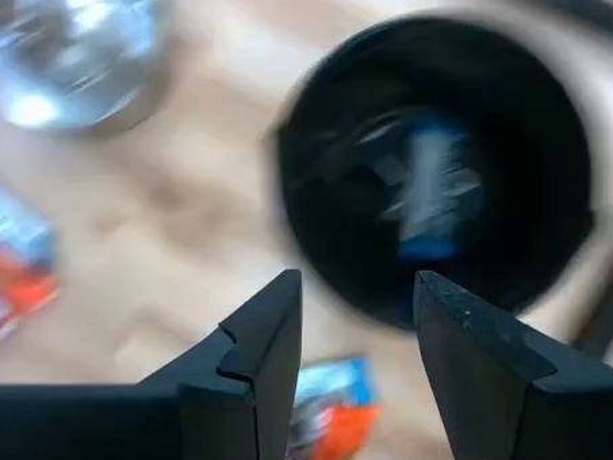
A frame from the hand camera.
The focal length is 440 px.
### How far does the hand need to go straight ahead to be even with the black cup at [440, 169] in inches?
7.4 in

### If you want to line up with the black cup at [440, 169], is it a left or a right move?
Right

